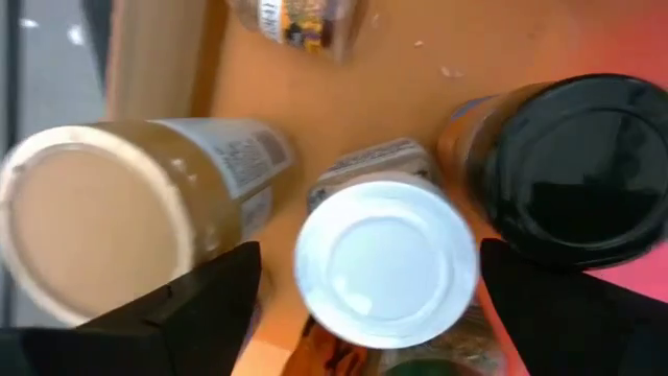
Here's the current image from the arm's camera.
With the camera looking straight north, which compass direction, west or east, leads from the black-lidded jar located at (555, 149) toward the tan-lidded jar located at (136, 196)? west
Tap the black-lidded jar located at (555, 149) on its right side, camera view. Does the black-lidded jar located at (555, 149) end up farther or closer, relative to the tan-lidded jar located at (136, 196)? closer
